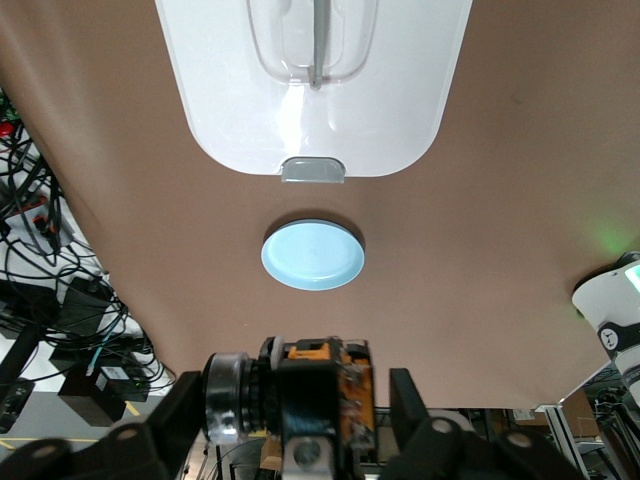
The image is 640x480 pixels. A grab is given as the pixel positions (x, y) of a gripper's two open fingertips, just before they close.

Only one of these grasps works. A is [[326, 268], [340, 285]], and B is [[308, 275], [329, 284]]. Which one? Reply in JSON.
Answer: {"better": "A", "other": "slips"}

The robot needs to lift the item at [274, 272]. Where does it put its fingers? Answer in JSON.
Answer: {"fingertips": [[301, 211], [302, 236]]}

